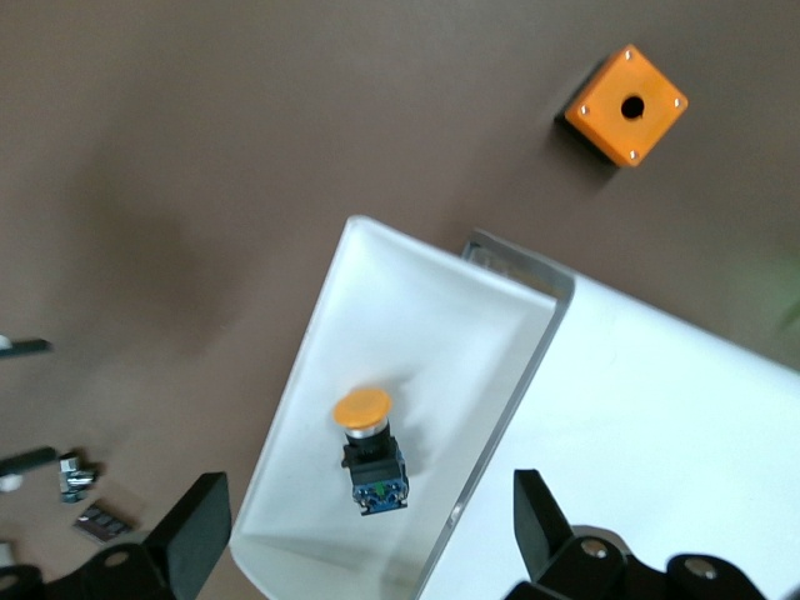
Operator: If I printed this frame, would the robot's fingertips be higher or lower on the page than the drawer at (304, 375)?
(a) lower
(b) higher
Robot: a
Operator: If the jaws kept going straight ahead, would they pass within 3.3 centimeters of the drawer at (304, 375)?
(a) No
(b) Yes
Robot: a
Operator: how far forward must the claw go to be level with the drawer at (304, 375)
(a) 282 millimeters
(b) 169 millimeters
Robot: b
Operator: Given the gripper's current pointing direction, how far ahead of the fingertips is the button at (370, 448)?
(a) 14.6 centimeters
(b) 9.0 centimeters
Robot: a
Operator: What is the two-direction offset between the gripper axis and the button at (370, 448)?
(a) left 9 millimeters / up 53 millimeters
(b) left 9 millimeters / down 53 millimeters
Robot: b
